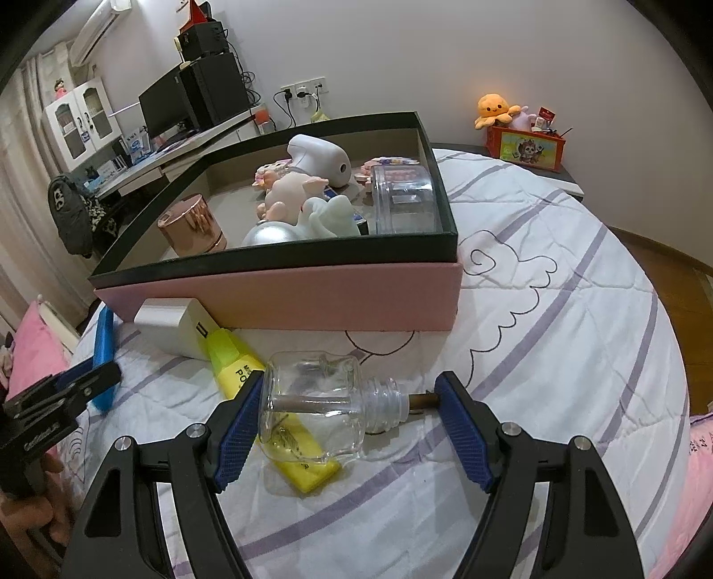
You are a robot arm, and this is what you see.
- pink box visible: true
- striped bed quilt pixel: x=557, y=276
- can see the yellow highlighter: true
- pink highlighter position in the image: can't see any pink highlighter
